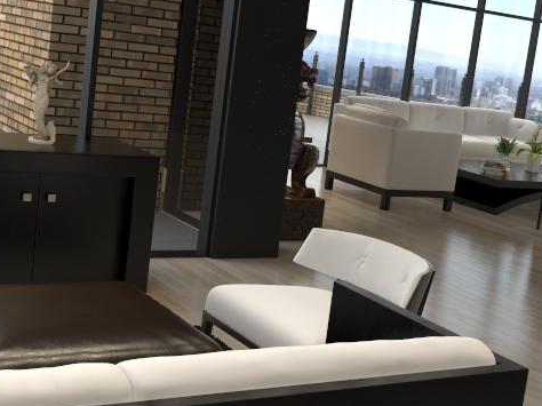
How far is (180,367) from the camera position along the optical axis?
205cm

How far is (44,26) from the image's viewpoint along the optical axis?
571 centimetres

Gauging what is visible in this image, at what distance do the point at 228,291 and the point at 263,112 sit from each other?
2.52 metres

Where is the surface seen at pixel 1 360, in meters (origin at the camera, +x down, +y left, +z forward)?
(0.46, 0.77, 2.98)

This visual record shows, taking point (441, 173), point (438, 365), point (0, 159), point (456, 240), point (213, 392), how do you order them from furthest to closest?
point (441, 173)
point (456, 240)
point (0, 159)
point (438, 365)
point (213, 392)

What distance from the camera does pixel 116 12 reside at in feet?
19.3

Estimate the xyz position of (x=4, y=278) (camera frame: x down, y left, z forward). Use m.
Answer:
(0.38, 1.33, 5.16)

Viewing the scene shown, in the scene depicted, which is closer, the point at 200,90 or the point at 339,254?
the point at 339,254

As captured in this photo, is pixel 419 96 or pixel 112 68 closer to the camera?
pixel 112 68

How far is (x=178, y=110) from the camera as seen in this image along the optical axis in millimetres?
6220

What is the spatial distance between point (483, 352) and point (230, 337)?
254cm

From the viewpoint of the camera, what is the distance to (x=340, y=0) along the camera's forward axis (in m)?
11.3

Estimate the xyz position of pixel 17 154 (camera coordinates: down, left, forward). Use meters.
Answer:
(-0.23, 1.21, 4.97)

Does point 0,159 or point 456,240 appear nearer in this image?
point 0,159

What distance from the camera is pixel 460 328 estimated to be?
5496mm

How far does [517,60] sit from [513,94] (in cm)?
44

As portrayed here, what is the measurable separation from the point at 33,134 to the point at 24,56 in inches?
17.5

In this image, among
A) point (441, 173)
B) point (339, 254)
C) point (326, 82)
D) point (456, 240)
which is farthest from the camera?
point (326, 82)

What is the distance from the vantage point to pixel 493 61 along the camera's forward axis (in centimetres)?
1263

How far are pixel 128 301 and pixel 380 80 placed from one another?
8.60m

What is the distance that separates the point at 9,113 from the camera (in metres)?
5.72

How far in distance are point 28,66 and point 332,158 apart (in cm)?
493

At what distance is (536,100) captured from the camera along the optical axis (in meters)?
13.1
